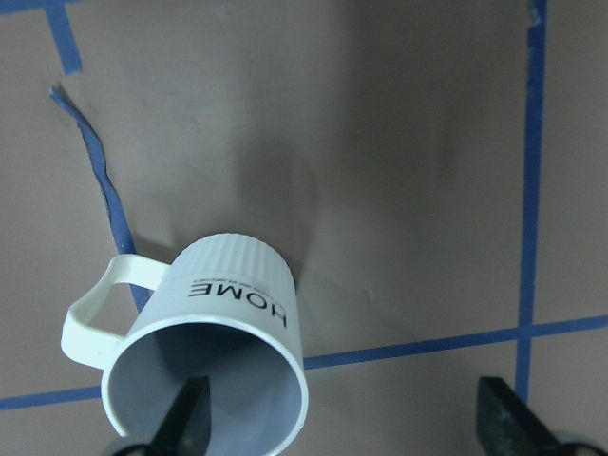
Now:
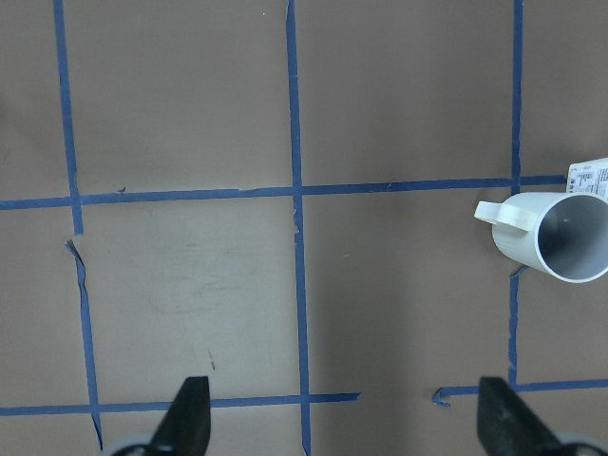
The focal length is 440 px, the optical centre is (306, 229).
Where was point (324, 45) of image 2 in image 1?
out of view
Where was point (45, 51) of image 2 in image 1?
out of view
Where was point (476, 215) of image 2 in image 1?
out of view
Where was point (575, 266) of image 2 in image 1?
out of view
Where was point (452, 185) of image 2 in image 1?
out of view
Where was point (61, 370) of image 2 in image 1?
hidden
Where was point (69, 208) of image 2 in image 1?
[41, 13]
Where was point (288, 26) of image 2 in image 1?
out of view
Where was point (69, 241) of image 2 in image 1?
[58, 89]
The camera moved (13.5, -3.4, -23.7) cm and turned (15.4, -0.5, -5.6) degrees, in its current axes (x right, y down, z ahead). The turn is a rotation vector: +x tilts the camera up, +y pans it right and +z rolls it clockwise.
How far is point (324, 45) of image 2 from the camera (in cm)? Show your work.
Same point in image 1: out of view, so can't triangulate
Depth ≈ 46.3 cm
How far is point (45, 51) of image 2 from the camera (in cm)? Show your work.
Same point in image 1: out of view, so can't triangulate
Depth ≈ 45.7 cm
